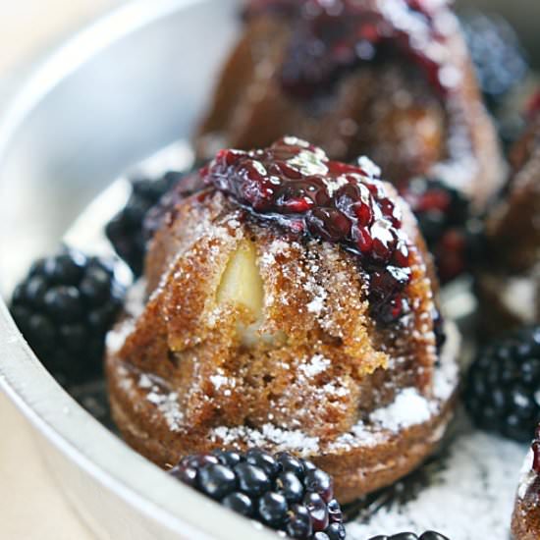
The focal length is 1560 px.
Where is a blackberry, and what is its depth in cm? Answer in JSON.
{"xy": [68, 312], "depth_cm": 30.1}
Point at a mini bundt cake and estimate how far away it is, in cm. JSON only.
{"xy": [286, 323], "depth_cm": 26.5}
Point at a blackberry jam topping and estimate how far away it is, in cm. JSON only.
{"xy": [324, 208], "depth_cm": 26.2}
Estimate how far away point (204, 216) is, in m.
0.27
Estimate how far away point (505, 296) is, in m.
0.33
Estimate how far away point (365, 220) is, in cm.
26.2
